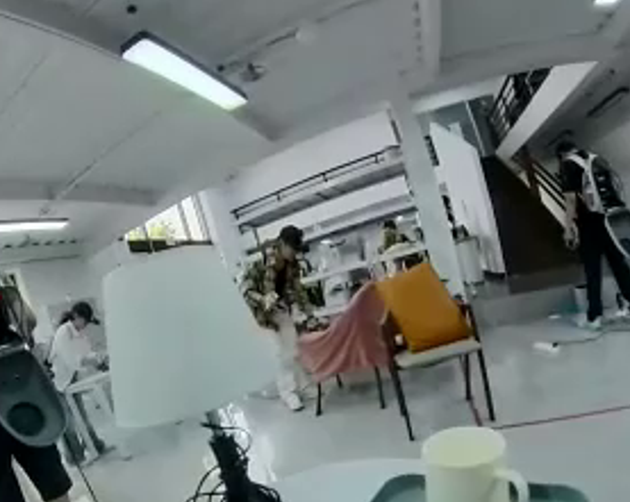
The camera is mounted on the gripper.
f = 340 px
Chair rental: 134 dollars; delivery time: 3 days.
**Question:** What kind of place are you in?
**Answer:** You are in a large indoor room with a pale floor, a white ceiling and a staircase, where several people are at work.

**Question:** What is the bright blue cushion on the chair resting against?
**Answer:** The cushion is orange-yellow rather than bright blue, and it rests against the back of the chair.

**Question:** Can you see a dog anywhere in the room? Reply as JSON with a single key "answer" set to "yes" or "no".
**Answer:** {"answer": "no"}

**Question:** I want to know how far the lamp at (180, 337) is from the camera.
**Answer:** about 0.31 m

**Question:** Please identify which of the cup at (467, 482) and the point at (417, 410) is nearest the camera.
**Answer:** the cup at (467, 482)

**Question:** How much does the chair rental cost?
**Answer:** The chair rental costs 134 dollars.

